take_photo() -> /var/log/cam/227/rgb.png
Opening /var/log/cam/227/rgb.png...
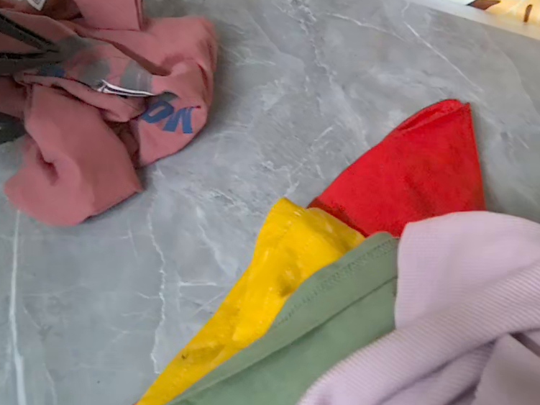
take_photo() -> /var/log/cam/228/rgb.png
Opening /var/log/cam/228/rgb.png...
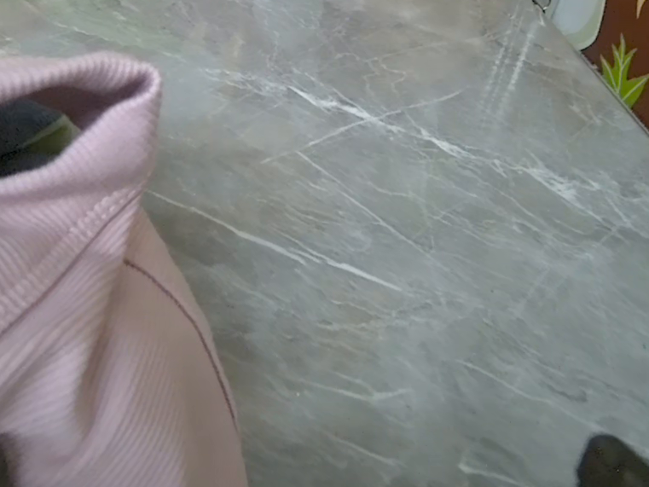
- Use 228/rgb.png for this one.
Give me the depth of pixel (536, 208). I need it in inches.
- 11.3 inches
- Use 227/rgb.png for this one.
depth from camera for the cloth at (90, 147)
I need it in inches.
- 17.0 inches
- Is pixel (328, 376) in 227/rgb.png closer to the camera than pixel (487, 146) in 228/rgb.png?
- Yep
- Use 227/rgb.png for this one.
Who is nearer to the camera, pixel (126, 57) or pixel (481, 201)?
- Pixel (481, 201)
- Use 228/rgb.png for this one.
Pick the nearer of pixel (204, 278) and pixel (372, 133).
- Pixel (204, 278)
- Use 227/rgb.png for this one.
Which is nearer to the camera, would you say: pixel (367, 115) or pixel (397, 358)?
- Pixel (397, 358)
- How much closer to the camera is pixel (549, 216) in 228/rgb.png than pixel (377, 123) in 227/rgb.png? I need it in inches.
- 5.3 inches
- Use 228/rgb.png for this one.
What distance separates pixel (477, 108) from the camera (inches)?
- 13.1 inches
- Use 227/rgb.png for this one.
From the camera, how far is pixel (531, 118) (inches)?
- 14.8 inches
